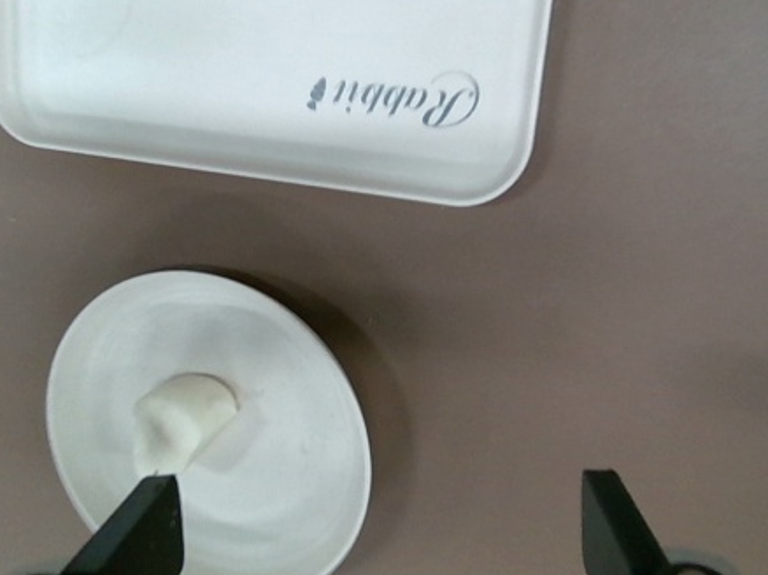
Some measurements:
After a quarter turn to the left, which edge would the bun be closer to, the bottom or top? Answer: Bottom.
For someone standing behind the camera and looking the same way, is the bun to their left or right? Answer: Left.
